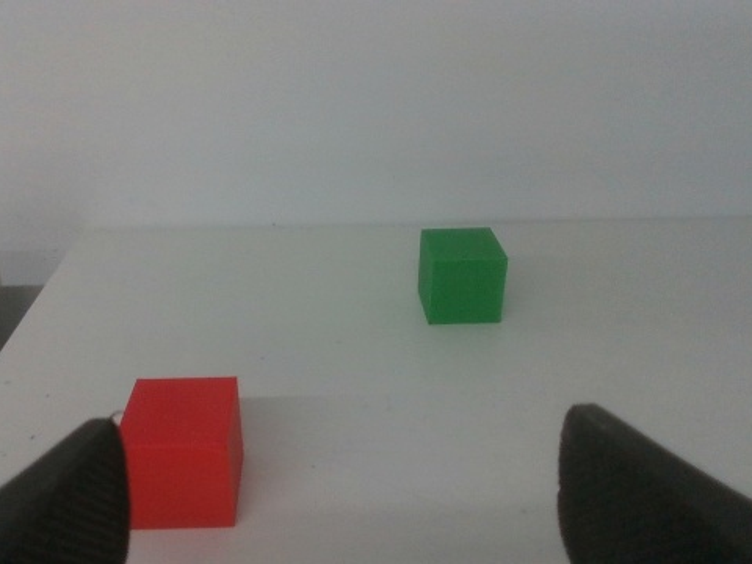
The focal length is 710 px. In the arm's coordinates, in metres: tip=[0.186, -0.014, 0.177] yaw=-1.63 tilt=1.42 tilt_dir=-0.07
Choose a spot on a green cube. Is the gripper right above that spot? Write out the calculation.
Green cube: at (461, 274)
Where the gripper would land: below the image
Gap right in the image ≈ 0.100 m
Gap up in the image ≈ 0.338 m
Image right, in the arm's axes = (cos(yaw), sin(yaw)) = (cos(-1.63), sin(-1.63)) = (-0.059, -0.998)
Image up, in the arm's axes = (-sin(yaw), cos(yaw)) = (0.998, -0.059)
Move = gap right × image right + gap up × image up = 0.100 × (-0.059, -0.998) + 0.338 × (0.998, -0.059) = (0.331, -0.120) m
Goal = tip + move = (0.186, -0.014) + (0.331, -0.120) = (0.517, -0.134) m
Length of the move = √(0.331² + (-0.120)²) = 0.352 m
Lined up (within 0.02 m)? 0.352 ≥ 0.02, so no
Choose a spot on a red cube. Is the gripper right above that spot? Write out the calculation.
Red cube: at (182, 448)
Where the gripper would land: below the image
Gap right in the image ≈ -0.061 m
Gap up in the image ≈ 0.153 m
Image right, in the arm's axes = (cos(yaw), sin(yaw)) = (cos(-1.63), sin(-1.63)) = (-0.059, -0.998)
Image up, in the arm's axes = (-sin(yaw), cos(yaw)) = (0.998, -0.059)
Move = gap right × image right + gap up × image up = -0.061 × (-0.059, -0.998) + 0.153 × (0.998, -0.059) = (0.156, 0.052) m
Goal = tip + move = (0.186, -0.014) + (0.156, 0.052) = (0.342, 0.038) m
Length of the move = √(0.156² + 0.052²) = 0.164 m
Lined up (within 0.02 m)? 0.164 ≥ 0.02, so no
